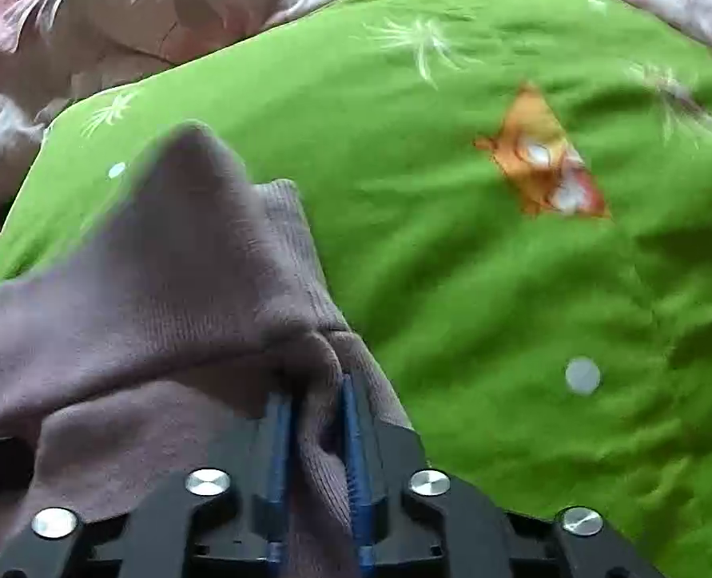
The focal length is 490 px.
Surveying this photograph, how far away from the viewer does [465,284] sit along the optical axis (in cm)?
13.9

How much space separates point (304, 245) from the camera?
5.78 inches

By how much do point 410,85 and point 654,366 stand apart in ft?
0.44

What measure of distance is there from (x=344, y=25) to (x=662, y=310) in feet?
0.62

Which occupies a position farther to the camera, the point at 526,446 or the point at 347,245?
the point at 347,245

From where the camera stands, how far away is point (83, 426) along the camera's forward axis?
117mm

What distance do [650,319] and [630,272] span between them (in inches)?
0.63

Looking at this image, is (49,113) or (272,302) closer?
(272,302)

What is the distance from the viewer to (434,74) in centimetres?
18.3

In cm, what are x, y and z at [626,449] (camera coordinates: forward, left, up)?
(11.2, -7.2, -4.2)

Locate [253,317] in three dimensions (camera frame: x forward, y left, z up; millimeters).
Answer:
(119, 25, -7)

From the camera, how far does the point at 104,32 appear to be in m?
0.40

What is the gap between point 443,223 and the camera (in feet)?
0.49

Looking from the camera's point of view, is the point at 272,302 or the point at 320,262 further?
the point at 320,262

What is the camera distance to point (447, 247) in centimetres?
14.6

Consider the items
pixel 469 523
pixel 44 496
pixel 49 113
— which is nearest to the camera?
pixel 469 523

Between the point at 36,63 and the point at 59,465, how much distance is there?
0.49 meters

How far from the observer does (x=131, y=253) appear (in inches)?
5.47

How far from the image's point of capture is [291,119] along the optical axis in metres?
0.18

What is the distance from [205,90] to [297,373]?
0.549 feet

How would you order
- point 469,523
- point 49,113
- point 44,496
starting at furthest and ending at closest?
1. point 49,113
2. point 44,496
3. point 469,523

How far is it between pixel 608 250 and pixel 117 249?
15.3 cm

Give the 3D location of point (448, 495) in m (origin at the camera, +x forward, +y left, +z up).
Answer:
(0.075, -0.016, -0.034)
